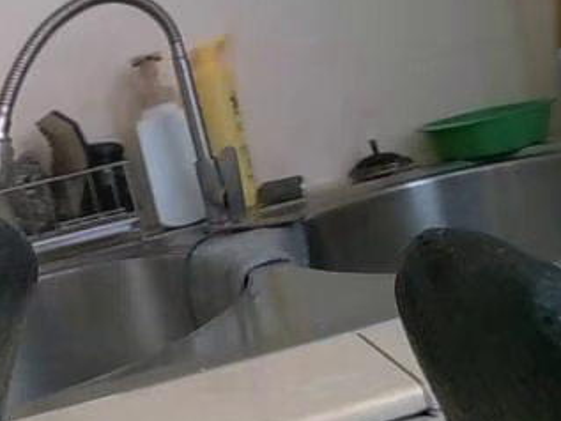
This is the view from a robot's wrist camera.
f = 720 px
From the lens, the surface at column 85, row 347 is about 714mm away.
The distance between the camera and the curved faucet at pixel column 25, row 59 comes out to 598mm.
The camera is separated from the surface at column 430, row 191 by 793mm.
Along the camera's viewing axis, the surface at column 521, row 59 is 924mm out.
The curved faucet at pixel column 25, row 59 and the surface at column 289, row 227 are 291mm apart.
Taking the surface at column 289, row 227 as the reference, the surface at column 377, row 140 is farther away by 191mm.
